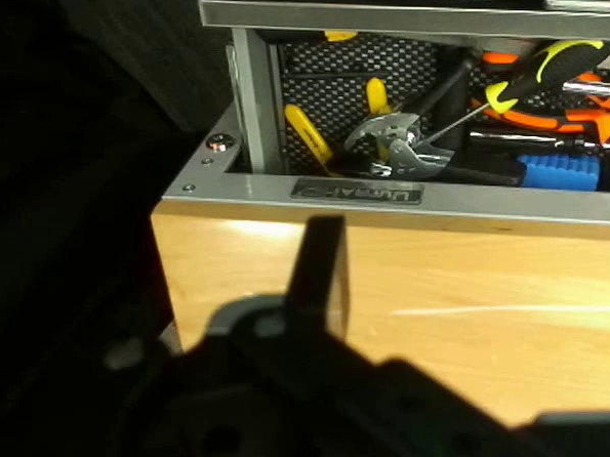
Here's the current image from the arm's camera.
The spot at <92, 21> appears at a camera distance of 152.7 cm.
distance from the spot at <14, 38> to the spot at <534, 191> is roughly 112.8 cm
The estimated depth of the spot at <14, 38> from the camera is 139.1 cm.
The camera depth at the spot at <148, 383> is 10.8 cm.
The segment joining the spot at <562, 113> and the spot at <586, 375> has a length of 19.8 cm.
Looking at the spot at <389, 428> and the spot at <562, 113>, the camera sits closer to the spot at <389, 428>.
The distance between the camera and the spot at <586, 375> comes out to 53.6 cm.
